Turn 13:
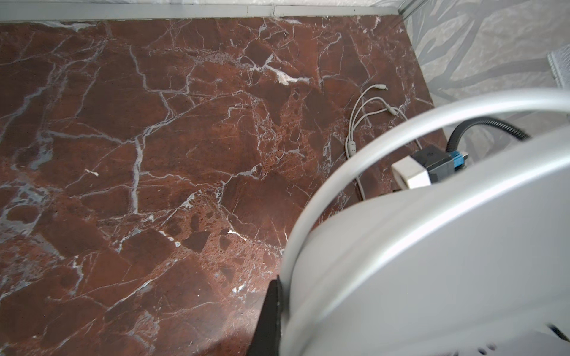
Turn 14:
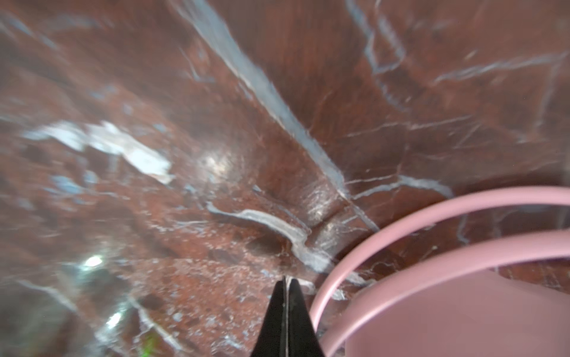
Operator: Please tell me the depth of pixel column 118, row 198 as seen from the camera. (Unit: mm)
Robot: 87
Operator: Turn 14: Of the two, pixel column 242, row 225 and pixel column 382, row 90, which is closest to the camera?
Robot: pixel column 382, row 90
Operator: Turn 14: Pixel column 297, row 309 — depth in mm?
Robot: 69
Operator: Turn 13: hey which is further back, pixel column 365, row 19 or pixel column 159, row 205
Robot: pixel column 365, row 19
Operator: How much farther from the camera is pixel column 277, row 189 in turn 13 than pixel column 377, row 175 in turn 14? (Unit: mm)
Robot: 225
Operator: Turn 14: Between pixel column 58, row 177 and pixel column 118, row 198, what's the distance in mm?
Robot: 25
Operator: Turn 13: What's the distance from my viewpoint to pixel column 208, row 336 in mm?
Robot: 237
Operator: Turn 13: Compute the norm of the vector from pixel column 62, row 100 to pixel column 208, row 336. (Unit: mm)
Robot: 291
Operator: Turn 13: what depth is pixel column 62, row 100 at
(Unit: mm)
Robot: 210
